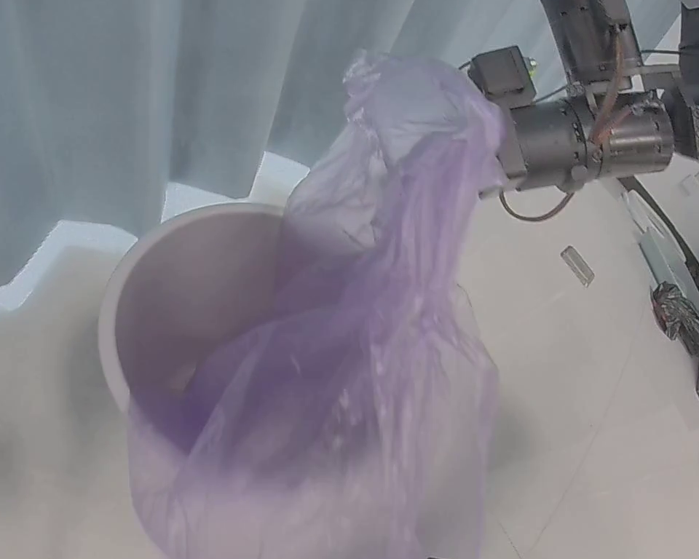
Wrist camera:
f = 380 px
(1) Can you estimate how far point (546, 231) is from point (14, 334)? (Unit: inches)
Solution: Approximately 49.8 inches
(2) i need the depth for point (14, 334)
(Unit: inches)
Solution: Approximately 14.1 inches
(3) Compute the depth of point (504, 426) in camera coordinates. (Unit: inches)
Solution: Approximately 23.8 inches
(4) Point (546, 231) is less than 20 inches from camera, true?
Solution: No
(5) Give an estimate of the distance between point (504, 426) and point (0, 300). (Unit: inches)
Solution: Approximately 31.5 inches
(6) Quick one: point (242, 167) nearer the lens than point (23, 514)?
Solution: No
(7) How far does point (242, 167) sit from point (220, 274)? (Unit: inches)
Solution: Approximately 11.6 inches
